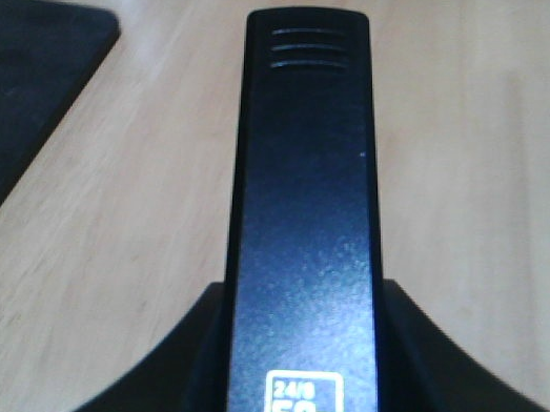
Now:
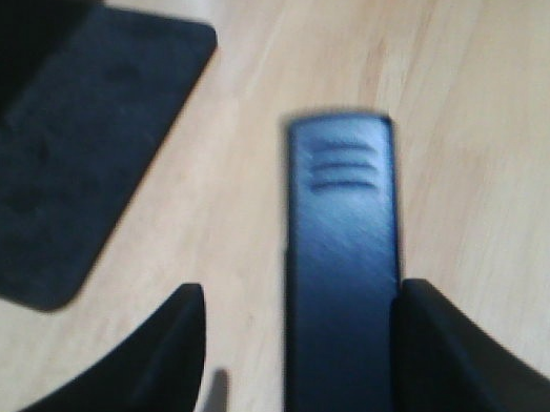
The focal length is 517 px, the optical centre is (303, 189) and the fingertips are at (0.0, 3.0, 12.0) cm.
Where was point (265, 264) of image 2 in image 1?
[163, 248]
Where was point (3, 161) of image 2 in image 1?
out of view
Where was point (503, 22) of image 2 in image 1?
[411, 14]
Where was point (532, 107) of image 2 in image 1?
[440, 91]
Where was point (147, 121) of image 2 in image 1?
[36, 104]
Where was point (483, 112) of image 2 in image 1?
[393, 96]
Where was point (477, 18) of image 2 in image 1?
[387, 10]
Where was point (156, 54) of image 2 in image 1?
[51, 39]
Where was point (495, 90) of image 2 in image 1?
[405, 76]
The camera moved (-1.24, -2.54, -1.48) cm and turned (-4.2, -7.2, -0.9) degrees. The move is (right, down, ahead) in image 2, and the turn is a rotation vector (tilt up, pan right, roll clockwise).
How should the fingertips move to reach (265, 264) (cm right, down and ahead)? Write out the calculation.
Match in image 1: (163, 248)
Lens distortion: small
Corrected for the turn = (163, 248) rotated by (4.2, 7.2, 0.9) degrees = (231, 207)
Shift in y = 207 - 264 = -57 px
Pixels from centre = 207 - 189 = 18 px
Depth = (focal length * move down - pixels from centre * move ahead) / shift = (517 * (-2.54) - 18 * (-1.48)) / (-57) = (-1313.18 - (-26.64)) / (-57) = -1286.54 / (-57) = 22.6 cm
Right of the camera = (x - centre x) * depth / focal length = (265 - 303) * 22.6 / 517 = -1.7 cm
Down from the camera = (y - centre y) * depth / focal length = (264 - 189) * 22.6 / 517 = 3.3 cm
From the fingertips = (right, down, depth) - fingertips = (-1.7, 3.3, 22.6) - (0.0, 3.0, 12.0) = (-1.7, 0.3, 10.6) cm
Is that point where the fingertips would close? no
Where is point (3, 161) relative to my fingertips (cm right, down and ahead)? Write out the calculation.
Match in image 1: out of view, so can't triangulate
Depth by eye: about 27.6 cm
Right of the camera: about -15.8 cm
Down from the camera: about -1.5 cm
From the fingertips = (right, down, depth) - fingertips = (-15.8, -1.5, 27.6) - (0.0, 3.0, 12.0) = (-15.8, -4.5, 15.6) cm
Is that point where the fingertips would close? no
